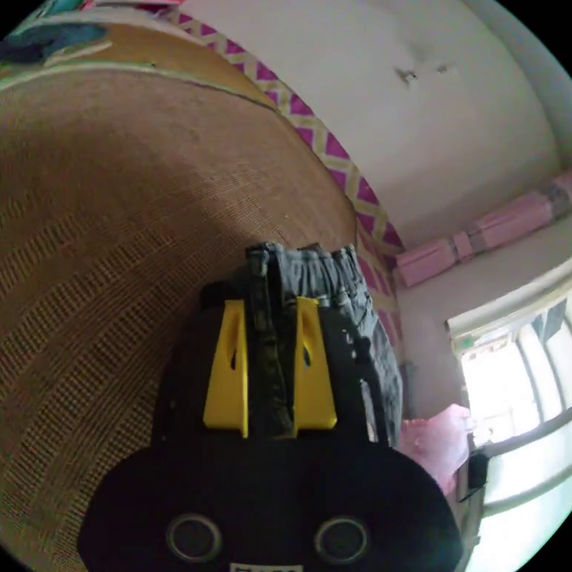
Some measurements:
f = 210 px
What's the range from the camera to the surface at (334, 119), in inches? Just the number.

48.2

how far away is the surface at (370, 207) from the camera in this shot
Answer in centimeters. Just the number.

153.0

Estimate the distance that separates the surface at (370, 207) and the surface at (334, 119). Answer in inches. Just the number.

28.6

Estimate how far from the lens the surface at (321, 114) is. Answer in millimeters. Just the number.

1225

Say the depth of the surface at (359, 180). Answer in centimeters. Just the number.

143.3

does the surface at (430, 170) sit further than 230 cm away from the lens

Nope

